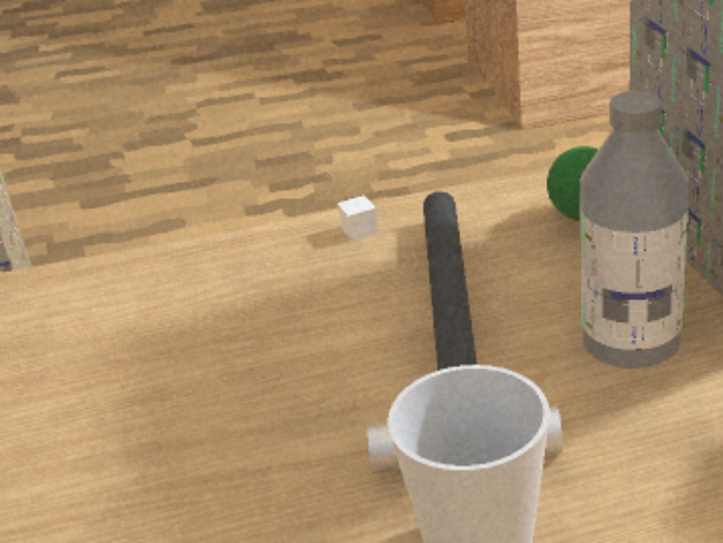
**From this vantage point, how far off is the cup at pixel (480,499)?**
Roughly 579 millimetres.

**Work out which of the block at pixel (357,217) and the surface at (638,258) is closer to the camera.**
The surface at (638,258).

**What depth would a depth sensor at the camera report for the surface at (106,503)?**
Roughly 715 millimetres.

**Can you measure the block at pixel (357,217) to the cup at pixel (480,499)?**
Roughly 374 millimetres.

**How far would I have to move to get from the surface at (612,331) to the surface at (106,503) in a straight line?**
Roughly 315 millimetres.

